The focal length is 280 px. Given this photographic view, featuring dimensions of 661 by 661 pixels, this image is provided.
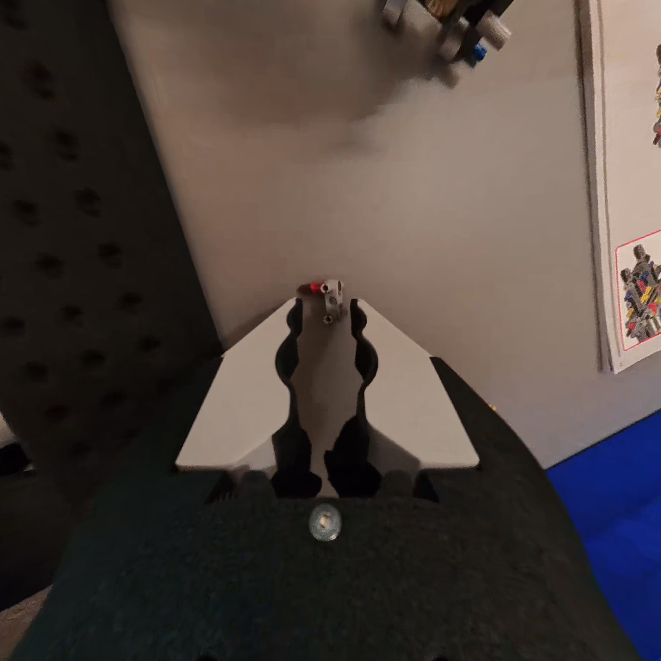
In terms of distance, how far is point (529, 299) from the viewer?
0.188 metres

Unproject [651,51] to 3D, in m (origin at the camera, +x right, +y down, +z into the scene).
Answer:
(0.188, -0.163, 0.162)

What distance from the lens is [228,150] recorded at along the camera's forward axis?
0.452ft

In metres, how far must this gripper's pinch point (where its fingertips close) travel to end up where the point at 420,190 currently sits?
0.084

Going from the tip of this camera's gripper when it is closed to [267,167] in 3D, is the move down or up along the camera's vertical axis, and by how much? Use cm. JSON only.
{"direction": "up", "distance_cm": 6.9}

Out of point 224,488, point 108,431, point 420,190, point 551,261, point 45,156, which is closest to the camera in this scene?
point 224,488

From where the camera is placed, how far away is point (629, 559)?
154 mm

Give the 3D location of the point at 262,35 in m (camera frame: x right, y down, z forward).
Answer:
(-0.032, -0.139, 0.130)

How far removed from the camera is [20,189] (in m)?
0.109

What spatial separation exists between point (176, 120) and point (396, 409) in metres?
0.161

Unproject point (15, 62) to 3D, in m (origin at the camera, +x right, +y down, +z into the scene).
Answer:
(-0.115, -0.098, 0.101)

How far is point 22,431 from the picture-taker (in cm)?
12.8

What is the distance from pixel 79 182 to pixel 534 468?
7.10 inches

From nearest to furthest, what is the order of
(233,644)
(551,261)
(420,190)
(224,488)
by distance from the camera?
(233,644) < (224,488) < (420,190) < (551,261)

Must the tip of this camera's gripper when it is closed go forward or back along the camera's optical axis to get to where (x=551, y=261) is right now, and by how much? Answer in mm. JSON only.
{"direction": "forward", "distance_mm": 33}

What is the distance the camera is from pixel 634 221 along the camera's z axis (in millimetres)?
187

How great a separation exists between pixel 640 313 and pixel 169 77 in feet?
1.082

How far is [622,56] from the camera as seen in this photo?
0.524 ft

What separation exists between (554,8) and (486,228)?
0.384 feet

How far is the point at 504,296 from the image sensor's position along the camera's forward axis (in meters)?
0.185

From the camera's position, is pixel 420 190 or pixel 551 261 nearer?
pixel 420 190

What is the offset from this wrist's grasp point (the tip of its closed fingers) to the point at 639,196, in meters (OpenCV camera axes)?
(0.205, -0.073, 0.031)

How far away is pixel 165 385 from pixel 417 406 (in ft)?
0.399

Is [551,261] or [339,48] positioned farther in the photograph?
[551,261]

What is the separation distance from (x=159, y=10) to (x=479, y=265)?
204 millimetres

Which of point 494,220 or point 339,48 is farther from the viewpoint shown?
point 494,220

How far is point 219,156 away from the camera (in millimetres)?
138
